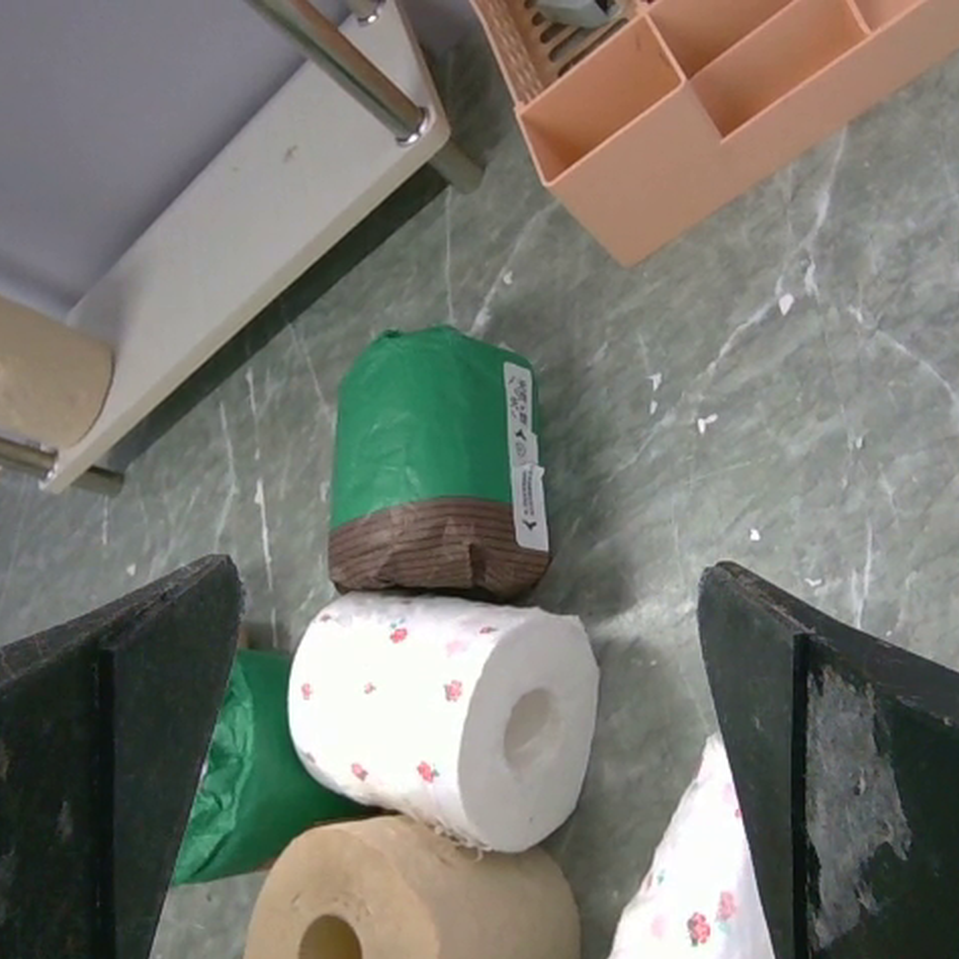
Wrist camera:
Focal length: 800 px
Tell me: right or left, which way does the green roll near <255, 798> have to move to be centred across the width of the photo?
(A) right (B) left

A

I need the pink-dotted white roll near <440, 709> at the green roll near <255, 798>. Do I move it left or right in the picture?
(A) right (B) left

B

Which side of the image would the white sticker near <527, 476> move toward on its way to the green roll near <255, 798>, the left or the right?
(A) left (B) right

A

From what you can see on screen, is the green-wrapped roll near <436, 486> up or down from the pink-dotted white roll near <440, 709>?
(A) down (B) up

B

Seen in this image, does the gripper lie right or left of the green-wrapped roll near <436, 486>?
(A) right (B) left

A

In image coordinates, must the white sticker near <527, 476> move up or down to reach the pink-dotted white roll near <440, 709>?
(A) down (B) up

A

